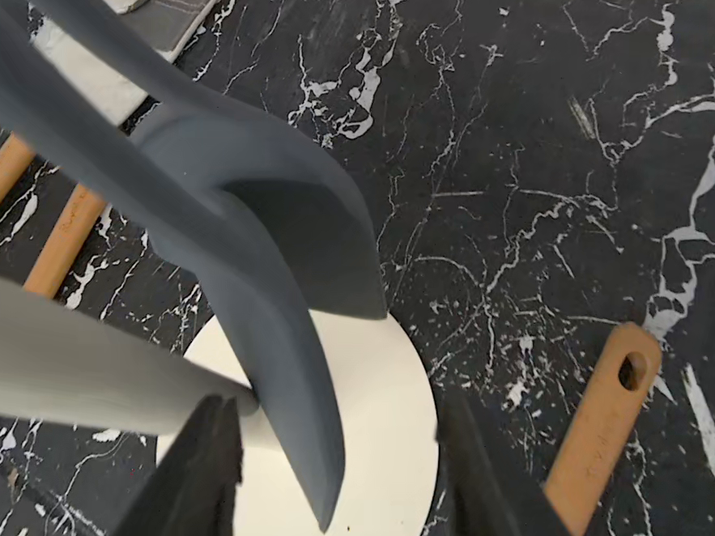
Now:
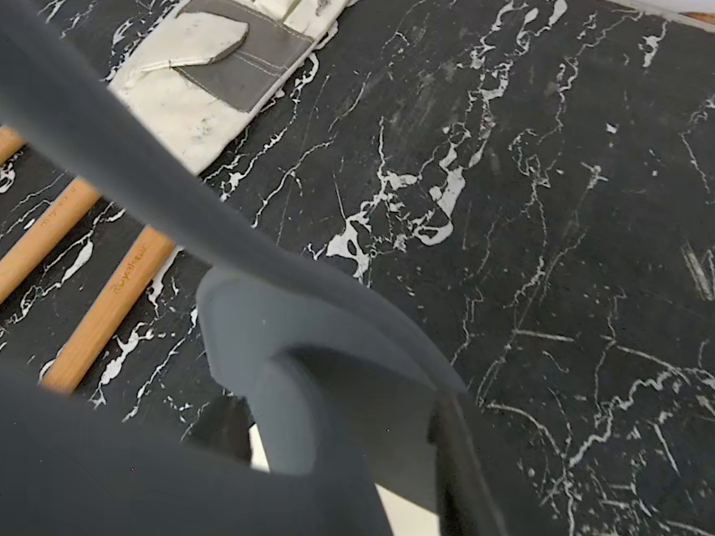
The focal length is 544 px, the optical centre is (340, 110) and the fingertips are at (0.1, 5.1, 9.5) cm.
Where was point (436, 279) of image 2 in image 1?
[362, 166]
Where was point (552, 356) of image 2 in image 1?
[466, 209]
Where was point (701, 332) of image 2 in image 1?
[587, 165]
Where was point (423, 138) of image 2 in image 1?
[339, 48]
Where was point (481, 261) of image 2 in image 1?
[399, 143]
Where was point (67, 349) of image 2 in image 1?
[26, 289]
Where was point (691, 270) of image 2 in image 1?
[576, 117]
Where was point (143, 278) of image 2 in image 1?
[91, 214]
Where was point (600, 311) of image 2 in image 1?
[504, 164]
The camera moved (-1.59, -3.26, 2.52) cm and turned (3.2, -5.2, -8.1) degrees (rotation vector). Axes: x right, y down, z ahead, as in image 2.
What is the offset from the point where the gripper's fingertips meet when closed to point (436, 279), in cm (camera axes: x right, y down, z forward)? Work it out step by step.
Match in image 1: (362, 166)
Lens distortion: small, but non-square pixels can throw off triangulation
Depth ≈ 29.3 cm
Right of the camera ≈ 5.2 cm
Down from the camera ≈ 8.5 cm
Offset = (right, down, depth) - fingertips = (5.2, 8.5, 29.3) - (0.1, 5.1, 9.5) = (5.1, 3.4, 19.8) cm
Would the fingertips close on that exact spot? no
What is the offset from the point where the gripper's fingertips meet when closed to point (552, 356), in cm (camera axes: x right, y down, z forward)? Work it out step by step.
Match in image 1: (466, 209)
Lens distortion: small, but non-square pixels can throw off triangulation
Depth ≈ 26.3 cm
Right of the camera ≈ 10.3 cm
Down from the camera ≈ 11.1 cm
Offset = (right, down, depth) - fingertips = (10.3, 11.1, 26.3) - (0.1, 5.1, 9.5) = (10.2, 6.0, 16.8) cm
Would the fingertips close on that exact spot? no
